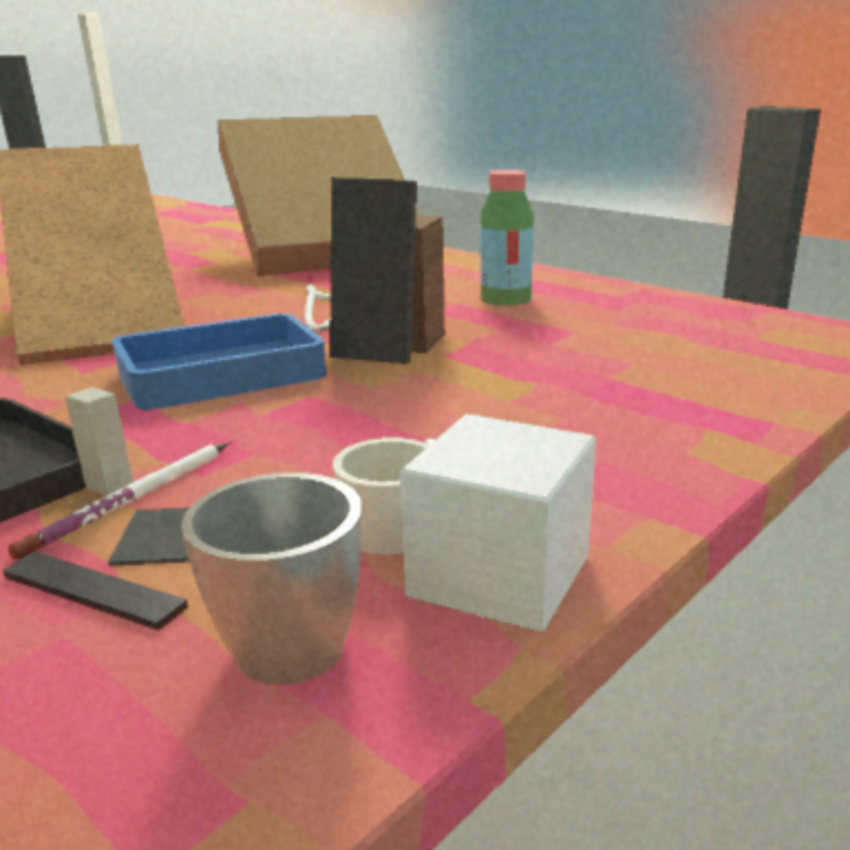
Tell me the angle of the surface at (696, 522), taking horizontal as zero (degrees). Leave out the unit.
0
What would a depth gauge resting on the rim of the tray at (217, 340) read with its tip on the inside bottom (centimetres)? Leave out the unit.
1.9
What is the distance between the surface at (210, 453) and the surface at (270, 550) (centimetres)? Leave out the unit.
15.2
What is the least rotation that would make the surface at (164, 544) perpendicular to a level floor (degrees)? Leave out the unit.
90
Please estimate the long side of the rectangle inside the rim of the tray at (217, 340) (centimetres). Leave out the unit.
11.5
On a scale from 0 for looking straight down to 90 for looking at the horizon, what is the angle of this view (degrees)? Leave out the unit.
66
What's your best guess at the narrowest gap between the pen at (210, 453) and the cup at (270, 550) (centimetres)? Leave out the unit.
11.7
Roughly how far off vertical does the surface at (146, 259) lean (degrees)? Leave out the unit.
61
